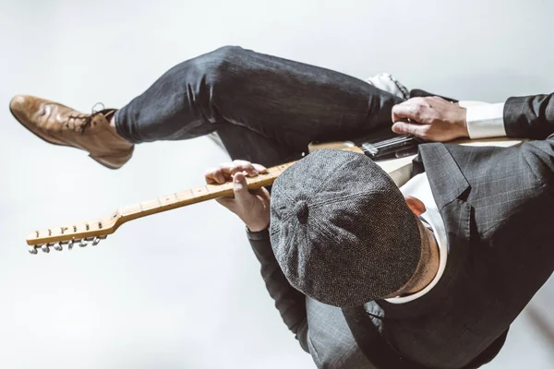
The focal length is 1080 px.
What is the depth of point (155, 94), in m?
2.11
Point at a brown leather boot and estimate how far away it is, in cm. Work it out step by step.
Location: (73, 129)
Edge pixels: (10, 102), (132, 154)
Apparent size = √((132 - 10)² + (154 - 102)²) = 133 px
True size ≈ 27.3 cm
Distance from the camera = focal length · true size / apparent size = 1080 · 27.3 / 133 = 221.7 cm
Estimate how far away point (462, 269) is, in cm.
177.1
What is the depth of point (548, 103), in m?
1.89
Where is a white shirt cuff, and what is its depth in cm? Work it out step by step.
Location: (486, 121)
Edge pixels: (467, 123), (503, 119)
Apparent size = √((503 - 467)² + (123 - 119)²) = 36 px
True size ≈ 6.5 cm
Distance from the camera = focal length · true size / apparent size = 1080 · 6.5 / 36 = 195.0 cm
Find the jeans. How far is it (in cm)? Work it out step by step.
Location: (254, 104)
Edge pixels: (124, 107), (398, 101)
Apparent size = √((398 - 124)² + (107 - 101)²) = 274 px
True size ≈ 52.5 cm
Distance from the camera = focal length · true size / apparent size = 1080 · 52.5 / 274 = 206.9 cm
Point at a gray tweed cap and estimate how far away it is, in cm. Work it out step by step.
Location: (342, 229)
Edge pixels: (294, 164), (390, 293)
Apparent size = √((390 - 294)² + (293 - 164)²) = 161 px
True size ≈ 24.3 cm
Distance from the camera = focal length · true size / apparent size = 1080 · 24.3 / 161 = 163.0 cm
